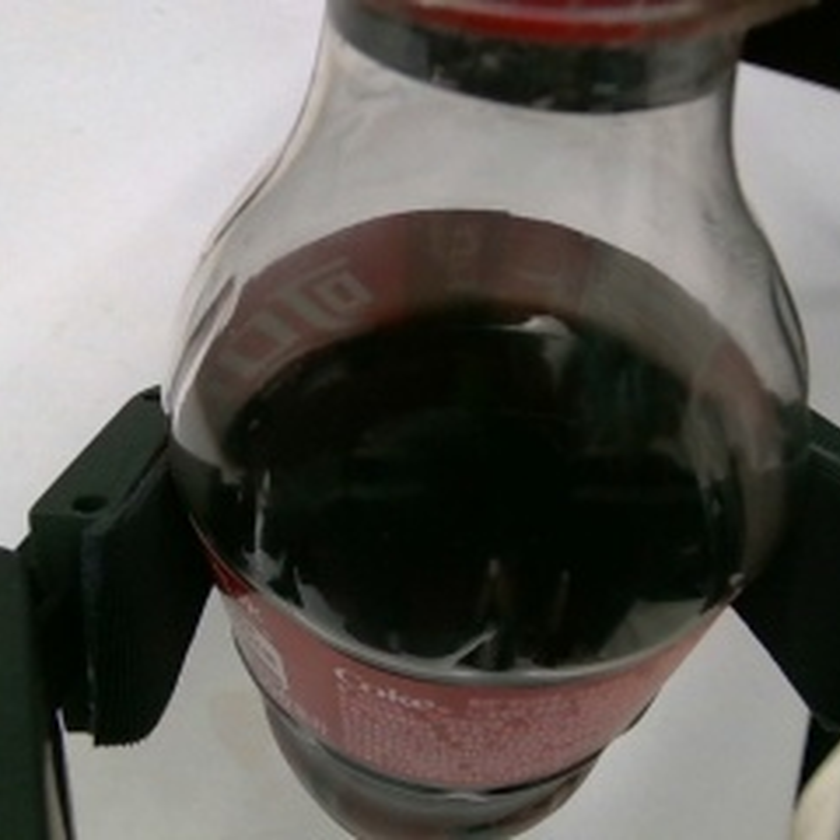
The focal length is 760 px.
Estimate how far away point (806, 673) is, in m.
0.088
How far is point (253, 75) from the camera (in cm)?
37.0
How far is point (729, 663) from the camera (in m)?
0.221
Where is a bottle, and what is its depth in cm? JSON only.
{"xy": [488, 390], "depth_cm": 6.5}
